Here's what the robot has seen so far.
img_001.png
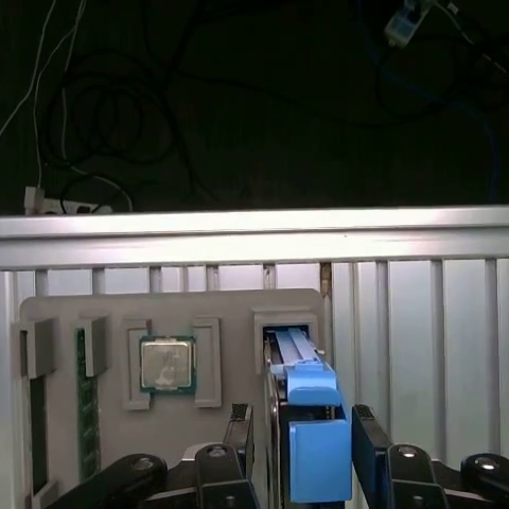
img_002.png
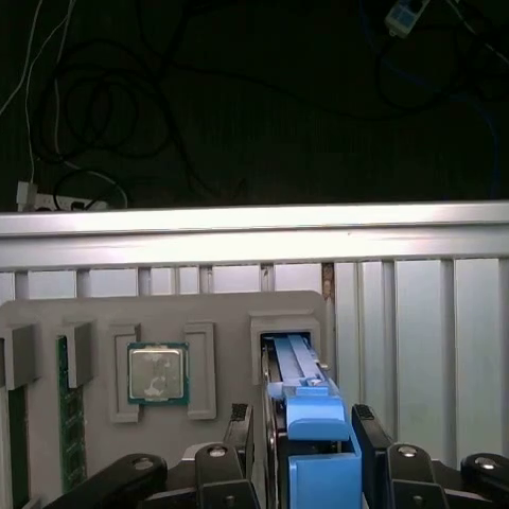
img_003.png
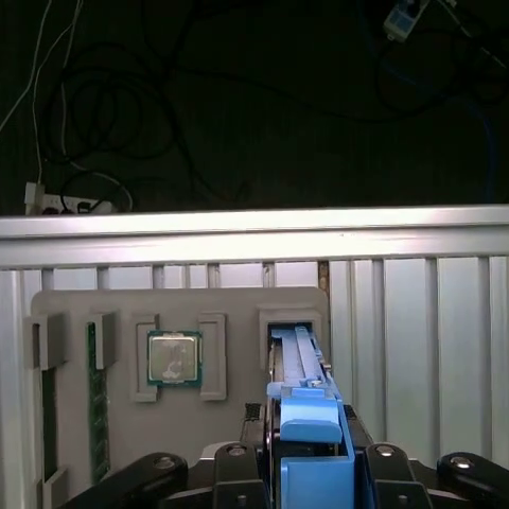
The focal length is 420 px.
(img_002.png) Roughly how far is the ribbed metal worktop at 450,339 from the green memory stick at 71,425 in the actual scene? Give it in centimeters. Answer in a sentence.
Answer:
The 3D distance between the ribbed metal worktop at 450,339 and the green memory stick at 71,425 comes to 24.2 cm.
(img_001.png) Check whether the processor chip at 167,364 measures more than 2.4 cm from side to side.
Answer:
Yep.
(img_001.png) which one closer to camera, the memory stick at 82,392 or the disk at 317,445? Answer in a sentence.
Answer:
Measured from the camera, the closer of the memory stick at 82,392 and the disk at 317,445 is the disk.
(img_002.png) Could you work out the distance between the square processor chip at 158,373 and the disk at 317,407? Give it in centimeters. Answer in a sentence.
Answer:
The 3D distance between the square processor chip at 158,373 and the disk at 317,407 comes to 15.1 cm.
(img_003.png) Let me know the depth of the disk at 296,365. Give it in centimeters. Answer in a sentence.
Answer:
Measured from the camera, the disk at 296,365 is 18.2 cm away.
